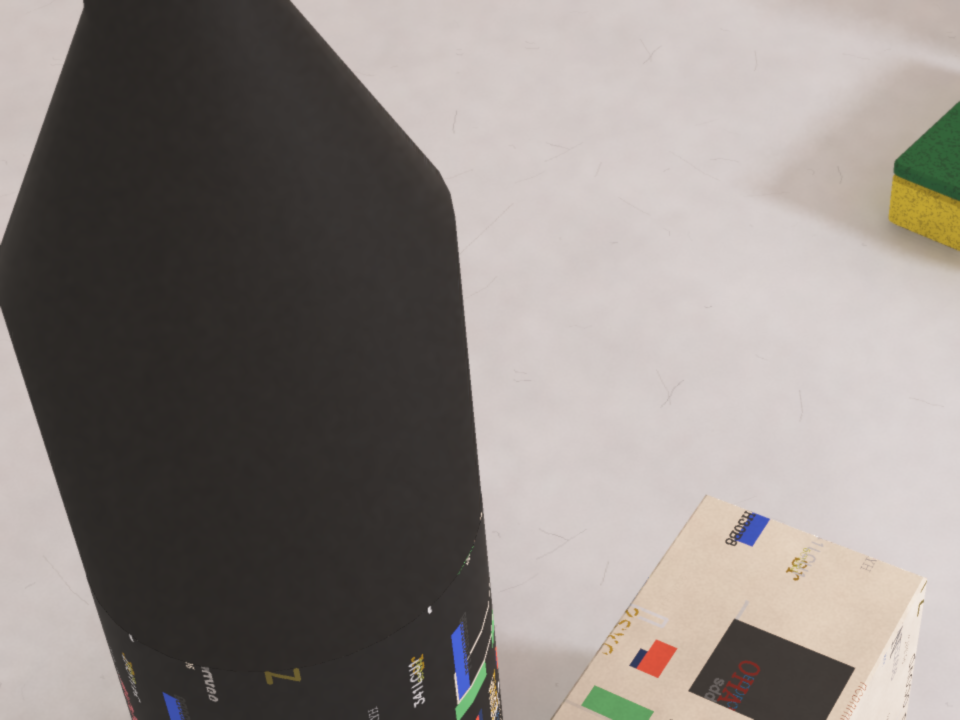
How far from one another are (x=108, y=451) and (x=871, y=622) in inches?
8.67

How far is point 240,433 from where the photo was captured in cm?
32.6

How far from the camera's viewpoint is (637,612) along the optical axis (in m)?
0.476

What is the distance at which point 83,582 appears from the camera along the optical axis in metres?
0.599

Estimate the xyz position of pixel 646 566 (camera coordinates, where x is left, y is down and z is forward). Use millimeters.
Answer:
(-53, 66, 588)

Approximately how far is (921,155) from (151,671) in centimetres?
41.0

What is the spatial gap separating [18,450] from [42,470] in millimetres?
15

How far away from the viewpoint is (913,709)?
54.1 centimetres

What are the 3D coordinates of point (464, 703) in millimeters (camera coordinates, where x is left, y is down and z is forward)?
(3, 77, 413)

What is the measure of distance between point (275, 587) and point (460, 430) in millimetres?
48

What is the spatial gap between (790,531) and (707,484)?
0.120 meters

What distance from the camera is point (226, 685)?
0.376 metres

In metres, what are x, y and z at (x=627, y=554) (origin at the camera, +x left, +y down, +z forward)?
(-0.048, 0.063, 0.592)

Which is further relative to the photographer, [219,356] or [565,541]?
[565,541]

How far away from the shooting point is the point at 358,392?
1.085 feet

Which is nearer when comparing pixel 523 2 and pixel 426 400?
pixel 426 400

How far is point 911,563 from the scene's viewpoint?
0.582m

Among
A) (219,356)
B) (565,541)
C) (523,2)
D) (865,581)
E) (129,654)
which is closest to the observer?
(219,356)

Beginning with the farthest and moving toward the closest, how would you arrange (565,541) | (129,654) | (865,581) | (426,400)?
(565,541) → (865,581) → (129,654) → (426,400)

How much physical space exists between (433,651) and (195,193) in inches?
4.97

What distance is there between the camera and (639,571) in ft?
1.925

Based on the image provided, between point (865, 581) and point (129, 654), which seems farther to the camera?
point (865, 581)

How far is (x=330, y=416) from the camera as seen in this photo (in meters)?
0.330
